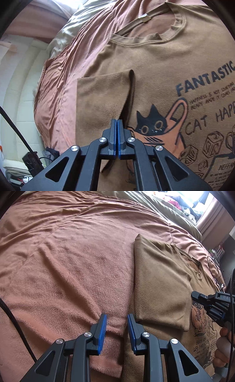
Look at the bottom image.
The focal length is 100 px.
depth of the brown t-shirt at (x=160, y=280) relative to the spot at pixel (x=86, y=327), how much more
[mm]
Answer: Something like 67mm.
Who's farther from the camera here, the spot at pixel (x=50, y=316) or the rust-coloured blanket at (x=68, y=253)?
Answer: That would be the rust-coloured blanket at (x=68, y=253).
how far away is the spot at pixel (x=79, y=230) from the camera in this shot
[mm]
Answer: Roughly 207mm.
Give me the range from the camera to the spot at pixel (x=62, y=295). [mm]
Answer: Looks like 117mm.
